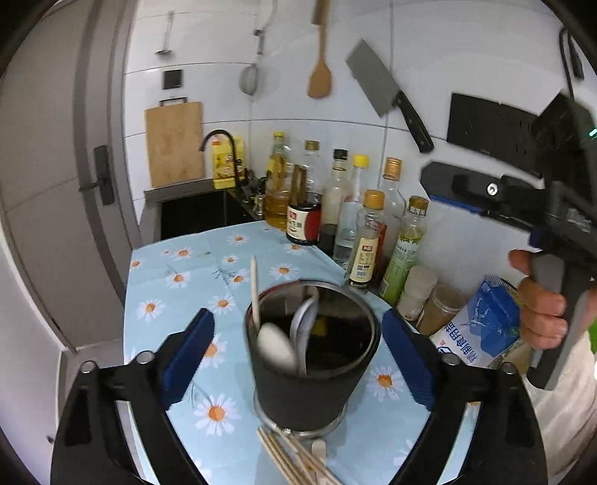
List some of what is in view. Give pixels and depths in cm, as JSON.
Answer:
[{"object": "sink", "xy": [202, 213], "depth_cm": 95.8}, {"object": "black utensil holder", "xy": [317, 381], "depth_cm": 12.6}, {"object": "cleaver", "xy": [388, 97], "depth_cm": 33.9}, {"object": "blue-white bag", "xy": [481, 328], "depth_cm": 24.5}, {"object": "white spoon", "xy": [276, 349], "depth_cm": 14.1}]

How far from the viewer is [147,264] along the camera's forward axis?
1.543ft

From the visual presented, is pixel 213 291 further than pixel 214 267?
No

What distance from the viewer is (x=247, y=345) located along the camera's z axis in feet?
0.50

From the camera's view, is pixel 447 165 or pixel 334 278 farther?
pixel 334 278

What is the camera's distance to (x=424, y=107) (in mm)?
298

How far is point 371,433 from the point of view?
0.676 ft

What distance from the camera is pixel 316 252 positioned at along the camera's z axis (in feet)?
1.83

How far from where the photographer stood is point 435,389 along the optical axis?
59mm

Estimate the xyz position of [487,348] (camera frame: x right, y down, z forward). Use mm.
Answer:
(277, 146, 232)

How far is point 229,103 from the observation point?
0.85 metres

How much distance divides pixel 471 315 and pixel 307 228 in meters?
0.41

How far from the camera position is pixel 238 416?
8.72 inches

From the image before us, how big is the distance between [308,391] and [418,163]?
386mm

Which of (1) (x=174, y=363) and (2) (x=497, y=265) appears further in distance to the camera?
(2) (x=497, y=265)

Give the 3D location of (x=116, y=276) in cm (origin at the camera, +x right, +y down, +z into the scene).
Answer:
(-99.0, 14.5, 94.5)

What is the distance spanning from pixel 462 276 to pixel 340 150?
340 mm

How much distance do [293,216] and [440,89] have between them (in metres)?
0.43
